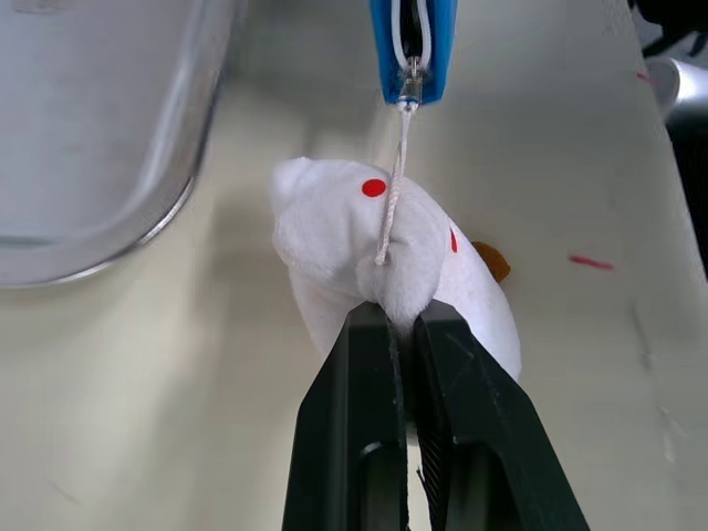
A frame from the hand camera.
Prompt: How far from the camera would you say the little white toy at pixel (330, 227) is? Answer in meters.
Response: It's about 0.100 m away.

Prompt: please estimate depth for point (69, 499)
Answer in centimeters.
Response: 12.5 cm, roughly.

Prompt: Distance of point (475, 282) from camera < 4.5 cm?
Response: No.

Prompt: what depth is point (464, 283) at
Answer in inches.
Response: It's 4.1 in away.

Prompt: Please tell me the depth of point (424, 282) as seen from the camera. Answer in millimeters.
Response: Point (424, 282) sits about 88 mm away.

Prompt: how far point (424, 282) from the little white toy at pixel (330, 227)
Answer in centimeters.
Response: It's about 2.6 cm.

